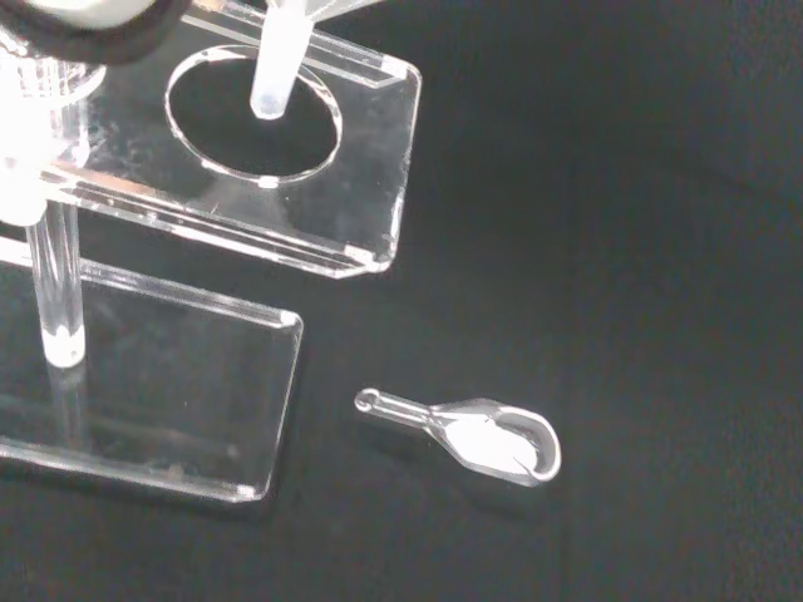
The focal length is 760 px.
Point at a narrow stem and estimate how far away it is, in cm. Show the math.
Location: (372, 401)
Opposite edges: (357, 397), (430, 420)
Apparent size = √((430 − 357)² + (420 − 397)²) = 77 px
Actual size ≈ 3.8 cm
Depth = focal length × actual size ÷ apparent size = 760 × 3.8 ÷ 77 = 37.5 cm
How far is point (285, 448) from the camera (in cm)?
35.6
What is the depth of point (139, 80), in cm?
19.7
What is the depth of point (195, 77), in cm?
20.3
